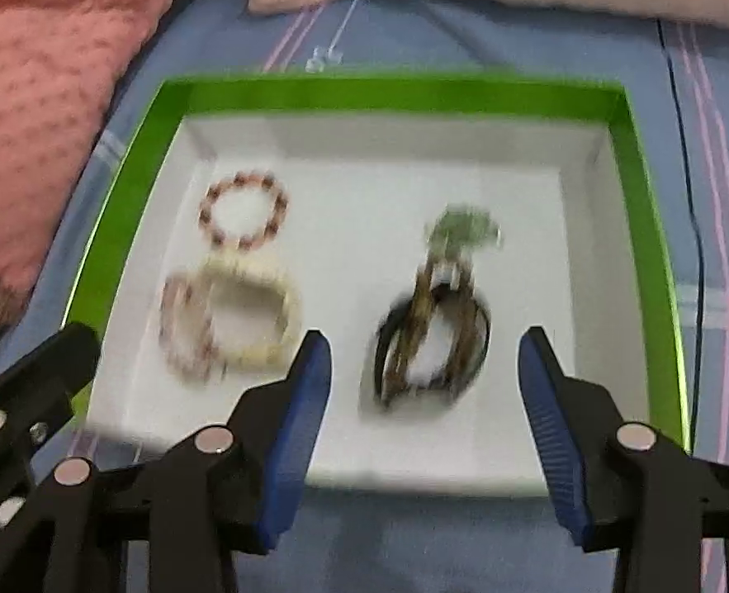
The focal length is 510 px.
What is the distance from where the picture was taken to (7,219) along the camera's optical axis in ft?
0.910

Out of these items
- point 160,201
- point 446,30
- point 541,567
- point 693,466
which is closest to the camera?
point 693,466

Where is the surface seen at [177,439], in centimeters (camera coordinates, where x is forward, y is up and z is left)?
(25.6, -8.0, 10.2)

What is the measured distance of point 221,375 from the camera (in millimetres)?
273

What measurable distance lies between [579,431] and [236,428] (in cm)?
6.1

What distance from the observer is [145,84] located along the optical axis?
1.229 ft

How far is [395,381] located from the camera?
247 mm

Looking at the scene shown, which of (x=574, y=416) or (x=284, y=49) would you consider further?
(x=284, y=49)

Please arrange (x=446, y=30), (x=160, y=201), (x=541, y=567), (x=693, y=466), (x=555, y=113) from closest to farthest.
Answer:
(x=693, y=466) → (x=541, y=567) → (x=555, y=113) → (x=160, y=201) → (x=446, y=30)

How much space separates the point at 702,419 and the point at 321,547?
0.209 meters

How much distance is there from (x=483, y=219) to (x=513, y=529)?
167 mm

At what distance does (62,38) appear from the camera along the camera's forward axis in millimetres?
314

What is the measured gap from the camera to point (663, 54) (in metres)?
0.333

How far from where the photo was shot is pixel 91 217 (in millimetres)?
331

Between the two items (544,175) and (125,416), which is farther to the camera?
(544,175)

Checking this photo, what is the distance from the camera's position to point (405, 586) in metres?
0.219

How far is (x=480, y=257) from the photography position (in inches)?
11.09

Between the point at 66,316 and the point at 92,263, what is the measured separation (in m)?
0.032

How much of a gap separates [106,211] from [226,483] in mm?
211

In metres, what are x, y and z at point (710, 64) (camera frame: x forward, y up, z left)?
(0.323, 0.188, -0.291)

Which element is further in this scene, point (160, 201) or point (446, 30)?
point (446, 30)

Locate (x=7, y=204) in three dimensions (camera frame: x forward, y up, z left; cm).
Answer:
(27.6, 4.9, 24.1)

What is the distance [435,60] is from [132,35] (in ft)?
0.868
